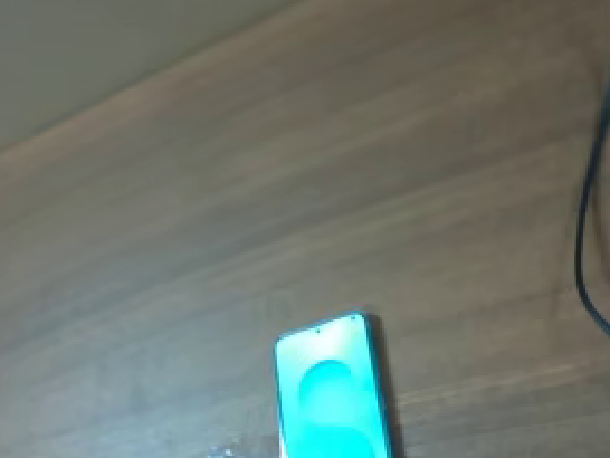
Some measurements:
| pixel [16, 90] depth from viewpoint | 70 cm. |
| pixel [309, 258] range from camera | 51 cm. |
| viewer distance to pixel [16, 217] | 70 cm. |
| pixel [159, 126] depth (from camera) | 66 cm. |
